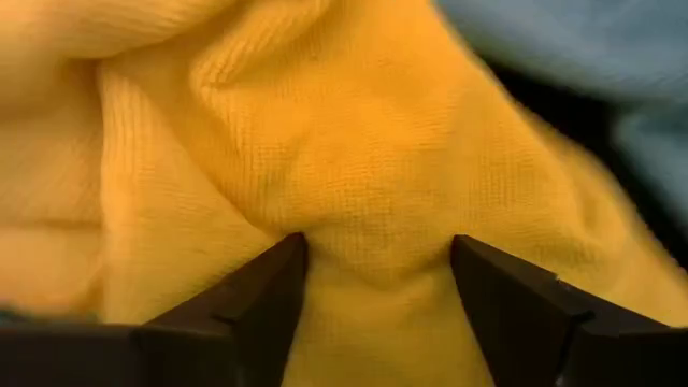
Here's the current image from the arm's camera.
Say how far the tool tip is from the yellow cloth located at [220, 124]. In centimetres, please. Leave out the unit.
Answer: 6.1
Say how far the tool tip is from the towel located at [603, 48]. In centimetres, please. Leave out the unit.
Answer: 9.7
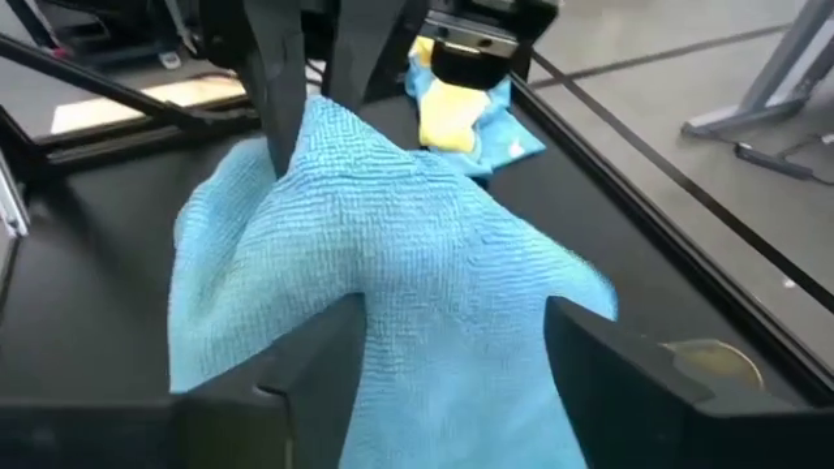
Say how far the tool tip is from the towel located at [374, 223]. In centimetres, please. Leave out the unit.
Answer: 3.1
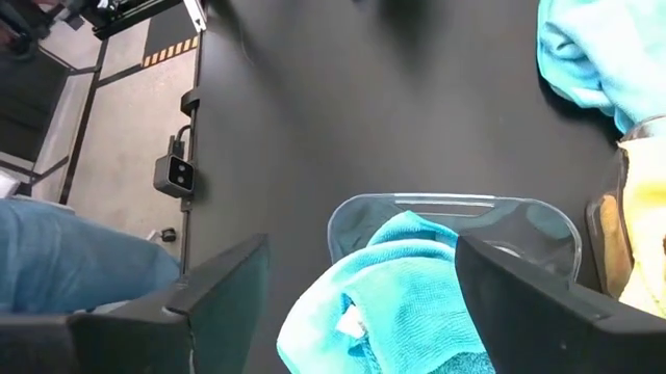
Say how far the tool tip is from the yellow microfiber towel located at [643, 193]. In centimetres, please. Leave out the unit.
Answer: 20.7
